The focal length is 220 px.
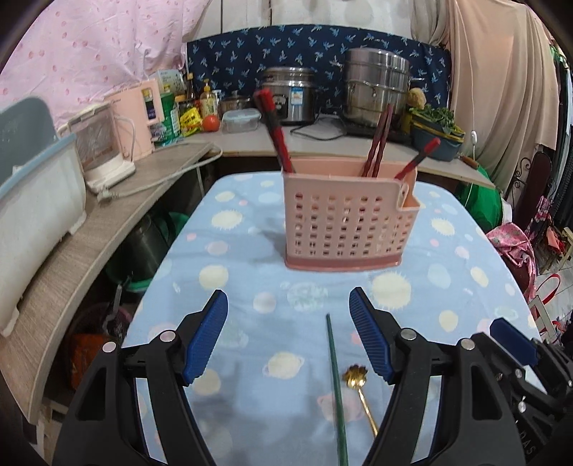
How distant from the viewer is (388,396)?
16.8cm

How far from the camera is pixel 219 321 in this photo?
10.0cm

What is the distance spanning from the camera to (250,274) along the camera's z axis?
31.0cm

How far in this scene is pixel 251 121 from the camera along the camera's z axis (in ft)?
2.472

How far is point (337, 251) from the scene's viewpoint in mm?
290

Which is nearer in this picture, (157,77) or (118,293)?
(118,293)

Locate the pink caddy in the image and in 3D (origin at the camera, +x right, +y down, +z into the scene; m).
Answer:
(346, 222), at (0.071, -0.012, 0.260)

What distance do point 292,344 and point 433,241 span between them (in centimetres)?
31.5

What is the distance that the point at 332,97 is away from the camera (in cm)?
99.0

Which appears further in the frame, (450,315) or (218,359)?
(450,315)

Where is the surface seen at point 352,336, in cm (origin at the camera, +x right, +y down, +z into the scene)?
(7.8, 12.4, 23.2)

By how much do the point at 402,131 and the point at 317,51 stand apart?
581 millimetres

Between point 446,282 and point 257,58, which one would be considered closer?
point 446,282

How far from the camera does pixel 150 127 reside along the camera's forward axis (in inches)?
24.27

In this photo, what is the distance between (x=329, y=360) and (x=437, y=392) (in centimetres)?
14.4

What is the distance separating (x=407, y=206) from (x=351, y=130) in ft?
1.893

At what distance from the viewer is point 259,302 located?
273 mm

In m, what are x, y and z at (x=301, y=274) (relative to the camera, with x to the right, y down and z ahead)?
(0.020, 0.059, 0.310)
